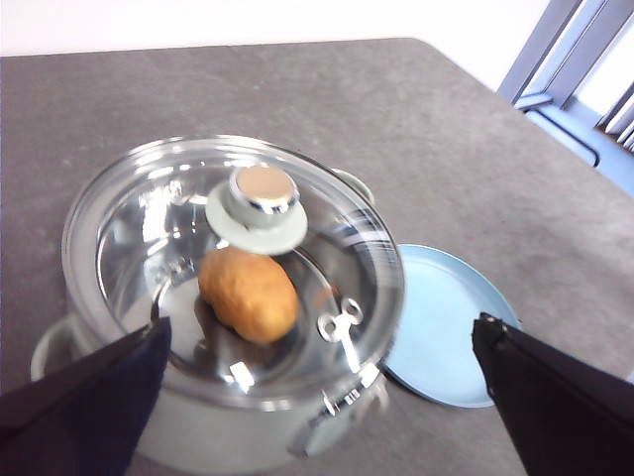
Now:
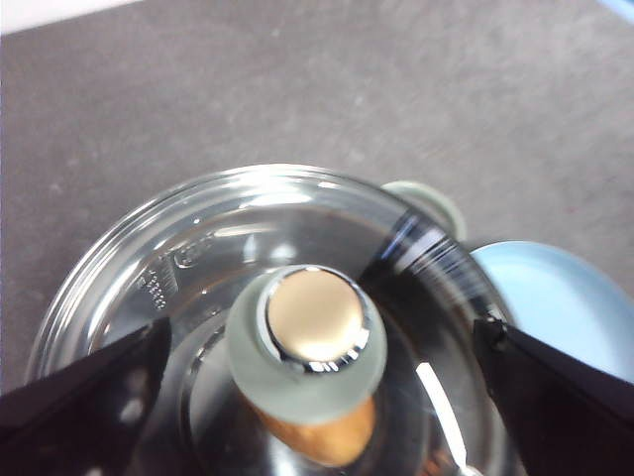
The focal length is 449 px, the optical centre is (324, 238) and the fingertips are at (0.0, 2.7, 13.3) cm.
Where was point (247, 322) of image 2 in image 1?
[221, 198]
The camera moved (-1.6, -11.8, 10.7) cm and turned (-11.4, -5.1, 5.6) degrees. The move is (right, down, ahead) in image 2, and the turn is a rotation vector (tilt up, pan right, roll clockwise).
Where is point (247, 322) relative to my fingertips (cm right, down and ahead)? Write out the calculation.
Match in image 1: (221, 198)
Lens distortion: small
Without the rotation = (221, 198) rotated by (11.4, 5.1, -5.6) degrees = (252, 115)
Shift in y = 115 - 322 = -207 px
Pixels from centre = 115 - 238 = -123 px
Depth = (focal length * move down - pixels from centre * move ahead) / shift = (449 * (-11.8) - (-123) * 10.7) / (-207) = (-5298.2 - (-1316.1)) / (-207) = -3982.1 / (-207) = 19.2 cm
Right of the camera = (x - centre x) * depth / focal length = (247 - 324) * 19.2 / 449 = -3.3 cm
Down from the camera = (y - centre y) * depth / focal length = (322 - 238) * 19.2 / 449 = 3.6 cm
Offset = (right, down, depth) - fingertips = (-3.3, 3.6, 19.2) - (0.0, 2.7, 13.3) = (-3.3, 0.9, 5.9) cm
Between the fingers? no
